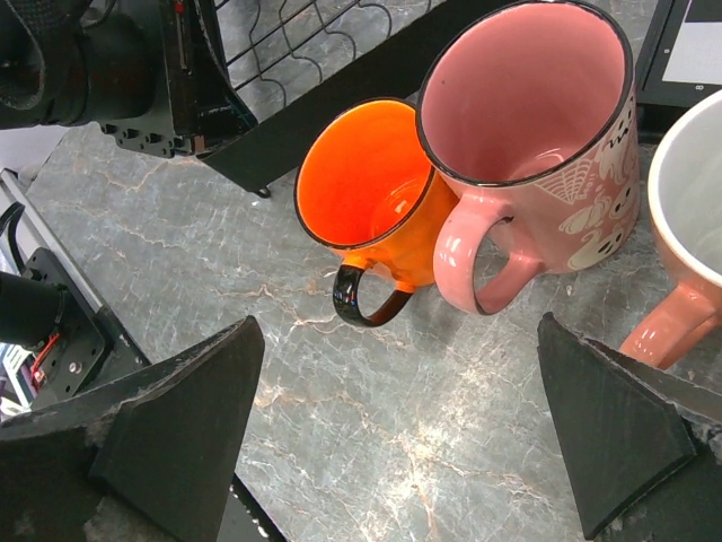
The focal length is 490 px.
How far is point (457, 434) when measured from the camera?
0.900 feet

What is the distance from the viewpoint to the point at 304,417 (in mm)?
332

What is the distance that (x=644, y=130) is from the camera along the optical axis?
0.257 metres

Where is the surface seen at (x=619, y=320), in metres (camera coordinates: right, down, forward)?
(0.138, 0.026, 0.248)

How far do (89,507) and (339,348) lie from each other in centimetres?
26.5

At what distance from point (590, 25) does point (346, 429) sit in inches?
10.06

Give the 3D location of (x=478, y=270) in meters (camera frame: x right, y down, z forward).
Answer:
(0.074, 0.000, 0.299)

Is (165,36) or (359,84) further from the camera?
(359,84)

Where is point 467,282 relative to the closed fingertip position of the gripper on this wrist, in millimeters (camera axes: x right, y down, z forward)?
(31, -13, 42)

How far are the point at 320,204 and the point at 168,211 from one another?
25.5cm

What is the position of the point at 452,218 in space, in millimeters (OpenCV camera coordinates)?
(37, -21, 192)

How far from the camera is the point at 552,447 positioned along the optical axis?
246 mm

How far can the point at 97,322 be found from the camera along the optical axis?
0.477 meters

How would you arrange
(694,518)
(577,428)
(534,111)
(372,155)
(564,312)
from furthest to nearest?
(372,155) → (564,312) → (534,111) → (577,428) → (694,518)

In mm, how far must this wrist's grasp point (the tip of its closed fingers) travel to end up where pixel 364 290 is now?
188

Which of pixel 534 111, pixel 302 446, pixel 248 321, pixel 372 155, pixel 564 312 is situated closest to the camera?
pixel 248 321

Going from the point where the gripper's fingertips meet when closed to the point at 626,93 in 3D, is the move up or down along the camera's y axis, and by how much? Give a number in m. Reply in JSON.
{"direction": "up", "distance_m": 0.080}

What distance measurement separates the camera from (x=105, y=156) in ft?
1.898

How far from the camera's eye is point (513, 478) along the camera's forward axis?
0.252 m

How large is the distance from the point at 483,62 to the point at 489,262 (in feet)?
0.399

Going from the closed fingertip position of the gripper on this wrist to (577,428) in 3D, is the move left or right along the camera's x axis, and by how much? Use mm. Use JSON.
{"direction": "right", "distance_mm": 39}

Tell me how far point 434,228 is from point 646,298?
11.9 centimetres

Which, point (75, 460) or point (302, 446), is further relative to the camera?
point (302, 446)

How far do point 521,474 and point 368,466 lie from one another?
0.306 feet

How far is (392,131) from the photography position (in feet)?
0.915

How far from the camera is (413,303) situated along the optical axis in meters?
0.316

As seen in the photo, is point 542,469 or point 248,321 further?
point 542,469
